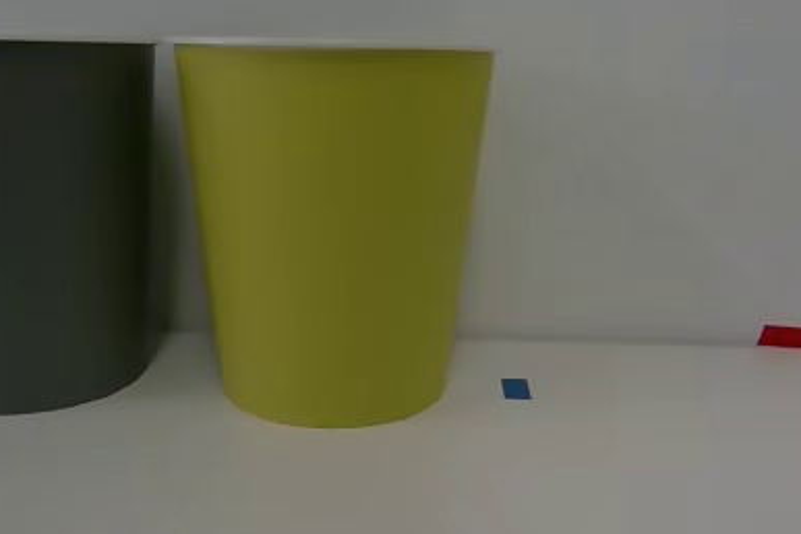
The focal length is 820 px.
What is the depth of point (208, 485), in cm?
44.3
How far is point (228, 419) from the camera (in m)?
0.524
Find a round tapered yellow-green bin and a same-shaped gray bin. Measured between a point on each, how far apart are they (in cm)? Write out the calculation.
Round tapered yellow-green bin: at (332, 224), depth ≈ 45.6 cm
Same-shaped gray bin: at (21, 214), depth ≈ 47.1 cm
Difference across the image ≈ 18.2 cm
Depth difference = 47.1 − 45.6 = 1.5 cm
Straight-line distance = √(difference across the image² + depth difference²) = √(18.2² + 1.5²) = 18.3 cm
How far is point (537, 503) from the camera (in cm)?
43.4
